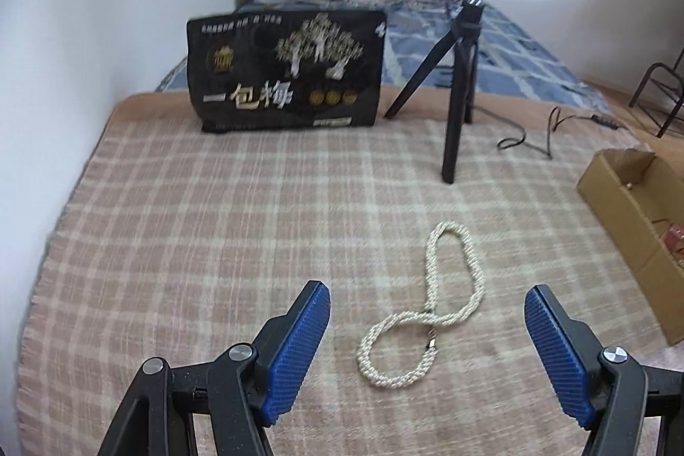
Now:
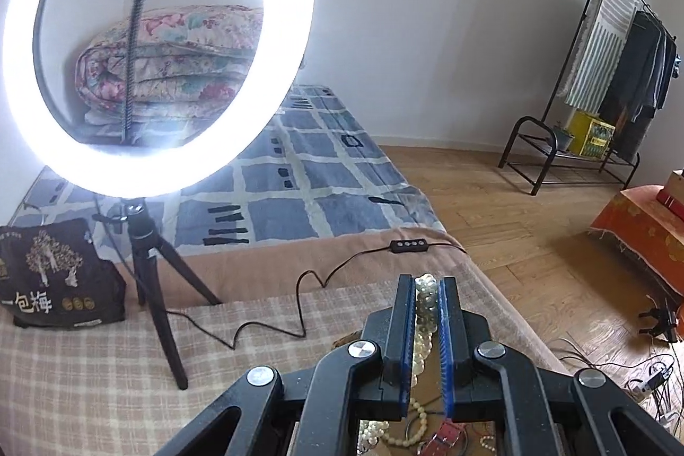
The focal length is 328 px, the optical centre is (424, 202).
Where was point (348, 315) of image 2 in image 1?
[579, 153]
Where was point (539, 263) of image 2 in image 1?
hidden
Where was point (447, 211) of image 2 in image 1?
hidden
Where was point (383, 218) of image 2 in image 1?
[575, 102]
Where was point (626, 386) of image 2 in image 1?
out of view
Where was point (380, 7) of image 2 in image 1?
out of view
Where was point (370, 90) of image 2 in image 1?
[523, 13]
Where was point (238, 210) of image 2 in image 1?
hidden
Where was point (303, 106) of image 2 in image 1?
hidden
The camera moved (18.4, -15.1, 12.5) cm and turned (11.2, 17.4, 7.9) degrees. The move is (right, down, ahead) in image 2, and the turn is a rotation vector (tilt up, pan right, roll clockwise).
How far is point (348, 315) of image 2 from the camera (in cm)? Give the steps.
Match in image 1: (579, 153)
Lens distortion: too large to triangulate
Estimated depth ≈ 40.7 cm
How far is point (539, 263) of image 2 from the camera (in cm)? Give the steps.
Match in image 1: hidden, so can't triangulate
Estimated depth ≈ 123.3 cm
